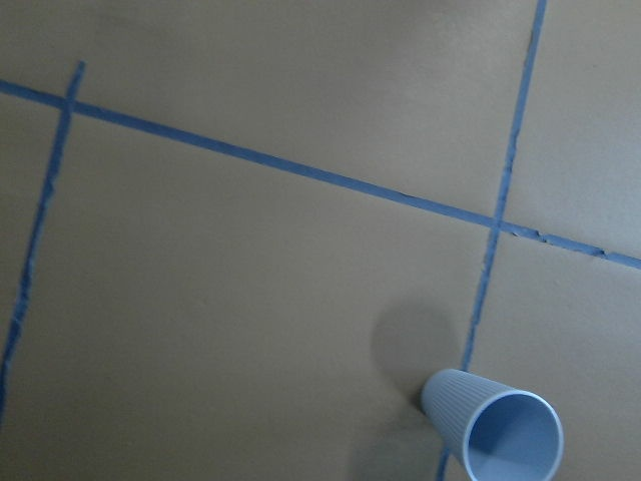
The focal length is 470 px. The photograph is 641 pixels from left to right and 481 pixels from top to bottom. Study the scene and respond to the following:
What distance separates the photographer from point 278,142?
41.8cm

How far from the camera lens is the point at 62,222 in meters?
0.383

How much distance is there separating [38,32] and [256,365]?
13.07 inches

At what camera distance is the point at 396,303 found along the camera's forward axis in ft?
1.449

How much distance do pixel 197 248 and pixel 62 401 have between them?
16.7 cm

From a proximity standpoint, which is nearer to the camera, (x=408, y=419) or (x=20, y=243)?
(x=20, y=243)

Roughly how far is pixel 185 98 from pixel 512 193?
1.057ft

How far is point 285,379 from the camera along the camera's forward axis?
1.384ft

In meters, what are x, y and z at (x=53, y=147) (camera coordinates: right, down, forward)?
(-0.219, -0.078, 0.381)

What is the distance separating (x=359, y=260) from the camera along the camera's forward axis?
434mm

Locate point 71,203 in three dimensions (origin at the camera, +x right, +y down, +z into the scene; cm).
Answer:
(-20.6, -3.2, 38.4)

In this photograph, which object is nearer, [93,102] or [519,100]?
[93,102]

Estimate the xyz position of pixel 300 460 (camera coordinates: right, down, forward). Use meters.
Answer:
(-0.018, 0.198, 0.425)

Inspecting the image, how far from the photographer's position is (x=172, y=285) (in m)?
0.401

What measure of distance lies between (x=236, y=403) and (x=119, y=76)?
298mm

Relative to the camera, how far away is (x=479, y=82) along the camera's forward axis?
1.493 ft

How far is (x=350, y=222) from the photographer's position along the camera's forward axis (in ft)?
1.416

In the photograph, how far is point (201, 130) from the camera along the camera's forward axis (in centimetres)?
40.4

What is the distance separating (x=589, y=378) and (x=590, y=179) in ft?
0.678

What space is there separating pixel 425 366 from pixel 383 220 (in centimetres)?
14.6

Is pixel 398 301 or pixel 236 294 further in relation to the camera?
pixel 398 301

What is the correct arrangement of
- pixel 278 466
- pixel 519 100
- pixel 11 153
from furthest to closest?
pixel 519 100 > pixel 278 466 > pixel 11 153

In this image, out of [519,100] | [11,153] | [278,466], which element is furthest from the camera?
[519,100]
